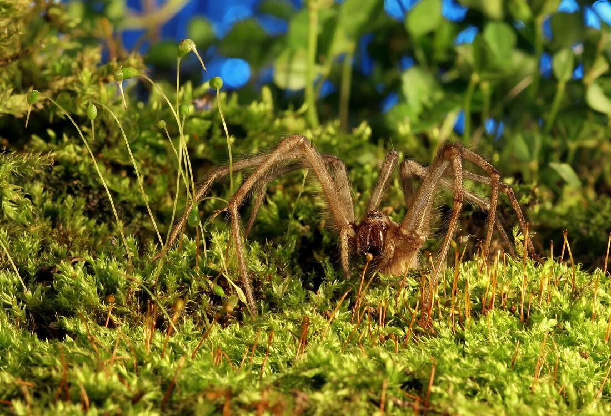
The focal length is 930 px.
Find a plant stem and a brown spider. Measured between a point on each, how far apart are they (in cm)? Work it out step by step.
Plant stem: pixel (182, 145), depth ≈ 14.6 cm
Brown spider: pixel (376, 223), depth ≈ 14.1 cm
Difference in the image plane ≈ 3.3 cm
Depth difference = 14.6 - 14.1 = 0.5 cm
Distance = √(difference in the image plane² + depth difference²) = √(3.3² + 0.5²) = 3.3 cm
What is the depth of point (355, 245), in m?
0.142
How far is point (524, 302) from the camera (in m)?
0.130
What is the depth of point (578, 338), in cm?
12.4
